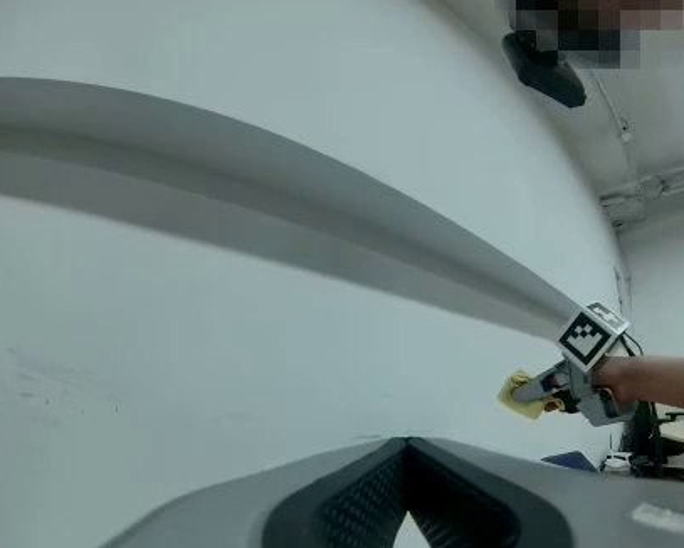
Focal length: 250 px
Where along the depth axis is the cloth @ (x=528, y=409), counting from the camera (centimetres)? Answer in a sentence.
It's roughly 28.3 cm from the lens.
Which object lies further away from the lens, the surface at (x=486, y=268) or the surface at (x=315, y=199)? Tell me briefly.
Probably the surface at (x=486, y=268).
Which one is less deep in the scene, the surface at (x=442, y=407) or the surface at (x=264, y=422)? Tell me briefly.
The surface at (x=264, y=422), it seems.
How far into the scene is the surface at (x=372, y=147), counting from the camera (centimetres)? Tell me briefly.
Somewhere near 49.8 cm.
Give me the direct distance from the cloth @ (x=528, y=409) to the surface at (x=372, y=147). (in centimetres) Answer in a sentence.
They're about 55.6 cm apart.
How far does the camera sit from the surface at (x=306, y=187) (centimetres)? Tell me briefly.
About 54.6 cm.
